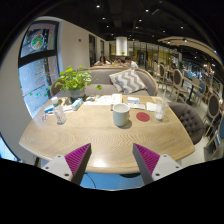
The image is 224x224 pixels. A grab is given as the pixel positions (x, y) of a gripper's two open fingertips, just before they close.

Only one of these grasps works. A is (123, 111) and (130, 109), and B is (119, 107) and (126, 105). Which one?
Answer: A

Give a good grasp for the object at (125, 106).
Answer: [[112, 113], [129, 114]]

